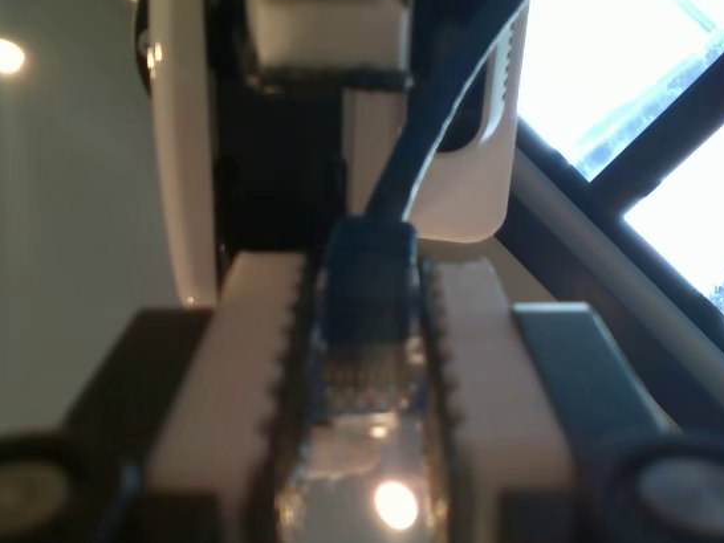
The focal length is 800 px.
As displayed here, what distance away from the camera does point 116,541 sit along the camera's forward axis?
0.069 meters

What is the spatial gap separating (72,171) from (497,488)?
1.748 m

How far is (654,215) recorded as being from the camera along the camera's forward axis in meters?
1.935

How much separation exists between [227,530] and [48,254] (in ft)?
5.696

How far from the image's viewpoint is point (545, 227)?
5.700 feet

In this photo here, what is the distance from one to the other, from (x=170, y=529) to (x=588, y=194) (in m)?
1.819

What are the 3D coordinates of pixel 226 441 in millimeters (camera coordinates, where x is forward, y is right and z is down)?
(77, -13, 16)

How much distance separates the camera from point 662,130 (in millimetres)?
1696

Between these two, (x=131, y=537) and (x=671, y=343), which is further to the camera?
(x=671, y=343)

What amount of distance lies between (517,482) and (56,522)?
3.9 centimetres

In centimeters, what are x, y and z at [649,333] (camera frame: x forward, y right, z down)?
(165.4, 59.0, 12.7)

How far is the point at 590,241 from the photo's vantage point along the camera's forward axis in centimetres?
174.1

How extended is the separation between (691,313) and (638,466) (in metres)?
1.775

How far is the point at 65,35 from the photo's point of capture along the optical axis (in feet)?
5.503

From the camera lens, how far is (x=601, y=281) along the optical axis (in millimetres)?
1706

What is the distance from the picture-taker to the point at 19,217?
1663mm

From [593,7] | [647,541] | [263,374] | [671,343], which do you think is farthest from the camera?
[593,7]

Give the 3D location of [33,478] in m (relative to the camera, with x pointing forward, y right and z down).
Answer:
(0.069, -0.028, 0.018)

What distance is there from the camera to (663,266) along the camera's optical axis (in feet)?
5.655

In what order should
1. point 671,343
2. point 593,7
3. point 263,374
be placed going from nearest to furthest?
point 263,374
point 671,343
point 593,7

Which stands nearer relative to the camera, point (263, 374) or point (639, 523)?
point (639, 523)

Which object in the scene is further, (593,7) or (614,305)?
(593,7)

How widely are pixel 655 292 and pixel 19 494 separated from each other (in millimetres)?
1773
